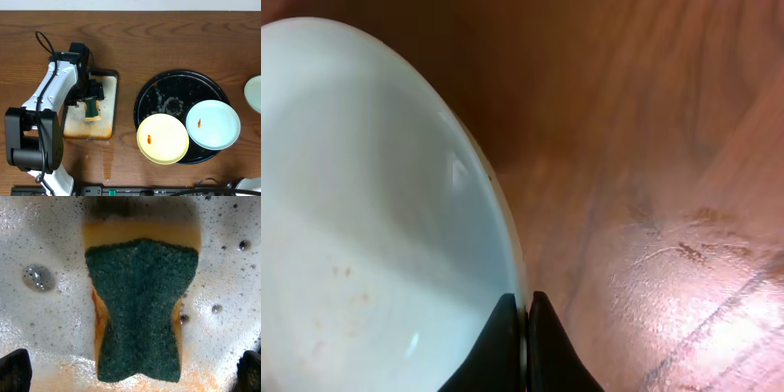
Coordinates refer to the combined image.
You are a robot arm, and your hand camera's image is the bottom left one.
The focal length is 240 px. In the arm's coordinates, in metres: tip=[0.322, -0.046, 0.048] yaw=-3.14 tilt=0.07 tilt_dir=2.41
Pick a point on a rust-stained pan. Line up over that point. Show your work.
Rust-stained pan: pixel (30, 232)
Going straight down, the gripper lands at: (128, 295)
Gap right in the image ≈ -0.049 m
Gap up in the image ≈ 0.037 m
Image right, in the arm's axes = (cos(yaw), sin(yaw)) = (cos(-3.14), sin(-3.14)) = (-1.000, -0.002)
Image up, in the arm's axes = (-sin(yaw), cos(yaw)) = (0.002, -1.000)
Move = gap right × image right + gap up × image up = -0.049 × (-1.000, -0.002) + 0.037 × (0.002, -1.000) = (0.049, -0.037) m
Goal = tip + move = (0.322, -0.046) + (0.049, -0.037) = (0.371, -0.083) m
Length of the move = √(0.049² + (-0.037)²) = 0.061 m
Lined up before moving (within 0.02 m)? 0.061 ≥ 0.02, so no
